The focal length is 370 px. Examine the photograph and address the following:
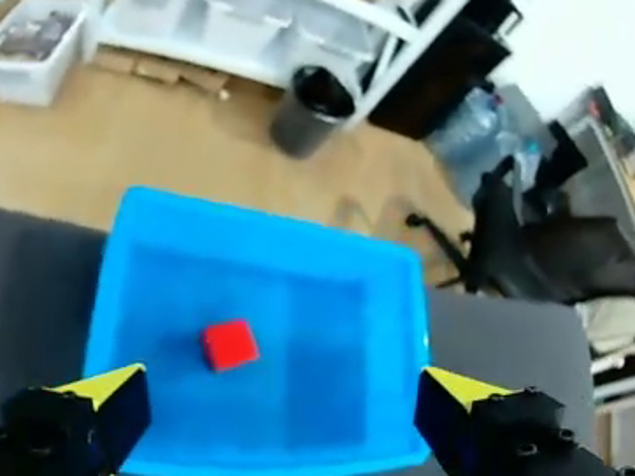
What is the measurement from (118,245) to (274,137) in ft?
3.833

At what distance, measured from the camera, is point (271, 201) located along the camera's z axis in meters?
1.221

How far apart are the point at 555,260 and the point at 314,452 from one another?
0.923 meters

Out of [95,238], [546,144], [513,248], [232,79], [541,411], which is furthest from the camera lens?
[546,144]

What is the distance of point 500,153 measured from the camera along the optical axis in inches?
60.53

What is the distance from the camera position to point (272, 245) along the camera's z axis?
0.882 ft

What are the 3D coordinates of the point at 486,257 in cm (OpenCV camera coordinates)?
(51.2, 5.8, 103.5)

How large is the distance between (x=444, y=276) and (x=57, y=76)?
1655 mm

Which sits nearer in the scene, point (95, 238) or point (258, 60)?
point (95, 238)

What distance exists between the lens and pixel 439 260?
1.495 m

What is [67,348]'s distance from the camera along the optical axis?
0.682 ft

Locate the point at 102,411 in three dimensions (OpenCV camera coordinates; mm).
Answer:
(-52, 43, 72)

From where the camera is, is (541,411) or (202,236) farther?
(202,236)

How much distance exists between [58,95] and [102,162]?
347 mm

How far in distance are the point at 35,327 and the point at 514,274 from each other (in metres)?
1.119

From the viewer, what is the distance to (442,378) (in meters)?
0.096

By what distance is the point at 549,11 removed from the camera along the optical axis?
1350mm

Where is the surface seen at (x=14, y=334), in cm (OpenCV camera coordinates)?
(-21.0, 7.0, 18.9)

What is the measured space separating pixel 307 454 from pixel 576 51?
2311mm

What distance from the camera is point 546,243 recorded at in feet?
2.843

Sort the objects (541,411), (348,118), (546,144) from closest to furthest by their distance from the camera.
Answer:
(541,411), (348,118), (546,144)

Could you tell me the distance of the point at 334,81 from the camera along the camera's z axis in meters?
1.255

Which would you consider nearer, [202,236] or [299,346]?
[202,236]
